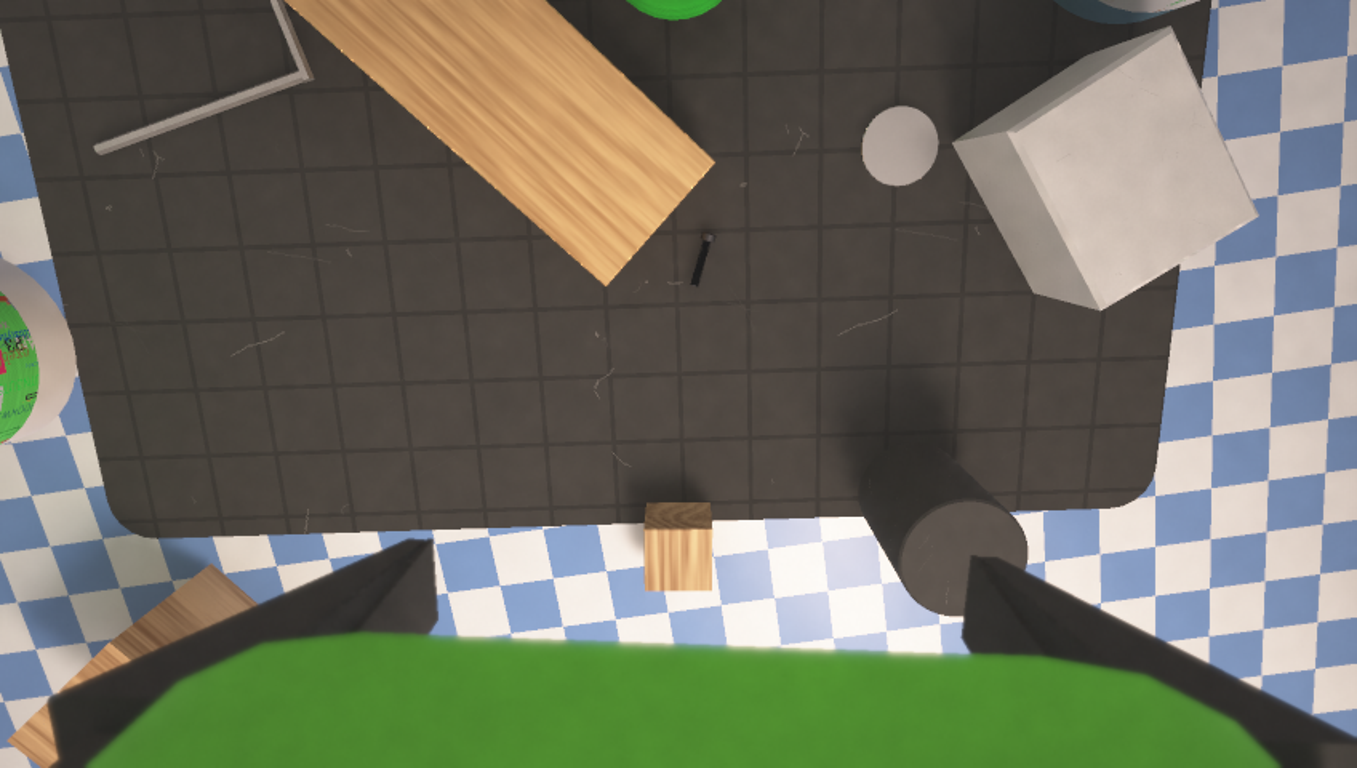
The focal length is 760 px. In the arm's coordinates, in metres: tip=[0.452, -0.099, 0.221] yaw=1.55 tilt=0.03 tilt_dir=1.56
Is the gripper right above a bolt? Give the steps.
Bolt: at (701, 258)
Where the gripper would land: (688, 377)
Gap right in the picture ~ 0.003 m
Gap up in the picture ~ 0.039 m
Picture right, in the arm's axes = (cos(yaw), sin(yaw)) = (cos(1.55), sin(1.55)) = (0.021, 1.000)
Picture up, in the arm's axes = (-sin(yaw), cos(yaw)) = (-1.000, 0.021)
Move = gap right * picture right + gap up * picture up = 0.003 * (0.021, 1.000) + 0.039 * (-1.000, 0.021) = (-0.039, 0.004) m
Target = tip + move = (0.452, -0.099) + (-0.039, 0.004) = (0.413, -0.095) m
Length of the move = sqrt((-0.039)**2 + 0.004**2) = 0.039 m
Lined up (within 0.02 m)? 0.039 >= 0.02, so no
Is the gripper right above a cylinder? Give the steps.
Cylinder: at (935, 524)
Where the gripper would land: (688, 377)
Gap right in the picture ~ 0.069 m
Gap up in the picture ~ -0.029 m
Picture right, in the arm's axes = (cos(yaw), sin(yaw)) = (cos(1.55), sin(1.55)) = (0.021, 1.000)
Picture up, in the arm's axes = (-sin(yaw), cos(yaw)) = (-1.000, 0.021)
Move = gap right * picture right + gap up * picture up = 0.069 * (0.021, 1.000) + (-0.029) * (-1.000, 0.021) = (0.030, 0.068) m
Target = tip + move = (0.452, -0.099) + (0.030, 0.068) = (0.482, -0.031) m
Length of the move = sqrt(0.030**2 + 0.068**2) = 0.074 m
Lined up (within 0.02 m)? 0.074 >= 0.02, so no
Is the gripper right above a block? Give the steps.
Block: at (677, 546)
Where the gripper would land: (688, 377)
Gap right in the picture ~ -0.002 m
Gap up in the picture ~ -0.050 m
Picture right, in the arm's axes = (cos(yaw), sin(yaw)) = (cos(1.55), sin(1.55)) = (0.021, 1.000)
Picture up, in the arm's axes = (-sin(yaw), cos(yaw)) = (-1.000, 0.021)
Move = gap right * picture right + gap up * picture up = -0.002 * (0.021, 1.000) + (-0.050) * (-1.000, 0.021) = (0.050, -0.003) m
Target = tip + move = (0.452, -0.099) + (0.050, -0.003) = (0.502, -0.102) m
Length of the move = sqrt(0.050**2 + (-0.003)**2) = 0.050 m
Lined up (within 0.02 m)? 0.050 >= 0.02, so no
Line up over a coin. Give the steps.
Coin: at (900, 146)
Where the gripper would land: (688, 377)
Gap right in the picture ~ 0.063 m
Gap up in the picture ~ 0.074 m
Picture right, in the arm's axes = (cos(yaw), sin(yaw)) = (cos(1.55), sin(1.55)) = (0.021, 1.000)
Picture up, in the arm's axes = (-sin(yaw), cos(yaw)) = (-1.000, 0.021)
Move = gap right * picture right + gap up * picture up = 0.063 * (0.021, 1.000) + 0.074 * (-1.000, 0.021) = (-0.073, 0.065) m
Target = tip + move = (0.452, -0.099) + (-0.073, 0.065) = (0.379, -0.034) m
Length of the move = sqrt((-0.073)**2 + 0.065**2) = 0.098 m
Lined up before the move (within 0.02 m)? 0.098 >= 0.02, so no
